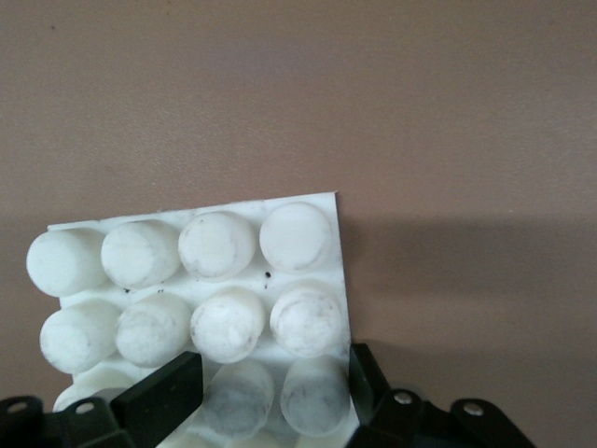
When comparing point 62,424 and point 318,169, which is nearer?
point 62,424

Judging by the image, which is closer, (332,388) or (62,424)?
(62,424)

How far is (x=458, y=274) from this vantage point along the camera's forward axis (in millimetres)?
148

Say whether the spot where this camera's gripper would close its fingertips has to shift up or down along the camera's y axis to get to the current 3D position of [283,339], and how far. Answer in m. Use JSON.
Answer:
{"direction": "up", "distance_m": 0.018}

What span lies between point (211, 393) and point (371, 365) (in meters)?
0.063

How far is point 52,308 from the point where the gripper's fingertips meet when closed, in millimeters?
106

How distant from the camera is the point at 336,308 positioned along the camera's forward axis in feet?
0.437

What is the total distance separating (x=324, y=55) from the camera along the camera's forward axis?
5.75 inches

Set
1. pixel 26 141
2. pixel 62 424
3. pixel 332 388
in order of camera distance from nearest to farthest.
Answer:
pixel 62 424
pixel 332 388
pixel 26 141

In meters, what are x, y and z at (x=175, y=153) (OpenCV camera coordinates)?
(-0.054, -0.031, 0.154)

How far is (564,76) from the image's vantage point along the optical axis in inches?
5.47

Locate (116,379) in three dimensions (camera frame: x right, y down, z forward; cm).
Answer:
(-7.7, 6.4, 14.9)

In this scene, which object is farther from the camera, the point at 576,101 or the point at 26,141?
the point at 26,141

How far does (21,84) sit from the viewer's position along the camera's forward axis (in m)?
0.158

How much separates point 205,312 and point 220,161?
0.205ft

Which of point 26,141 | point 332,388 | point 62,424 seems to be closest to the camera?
point 62,424

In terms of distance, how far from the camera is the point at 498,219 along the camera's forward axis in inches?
5.71

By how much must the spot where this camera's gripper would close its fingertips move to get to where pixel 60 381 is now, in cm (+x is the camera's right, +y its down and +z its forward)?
(-10.2, 1.3, 0.3)

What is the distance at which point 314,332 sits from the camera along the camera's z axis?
0.130 metres

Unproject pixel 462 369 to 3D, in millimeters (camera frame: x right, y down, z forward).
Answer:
(68, 60, 151)

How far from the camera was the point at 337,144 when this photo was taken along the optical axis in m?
0.148

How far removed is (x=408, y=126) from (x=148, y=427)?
134 millimetres

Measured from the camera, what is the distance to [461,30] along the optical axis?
0.462 feet

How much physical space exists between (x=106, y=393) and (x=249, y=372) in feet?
0.190

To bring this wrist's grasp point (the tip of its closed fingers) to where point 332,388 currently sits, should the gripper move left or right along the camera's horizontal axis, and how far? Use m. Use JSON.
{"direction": "right", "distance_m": 0.023}

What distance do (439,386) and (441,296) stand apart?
39 millimetres

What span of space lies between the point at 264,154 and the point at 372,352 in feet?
0.313
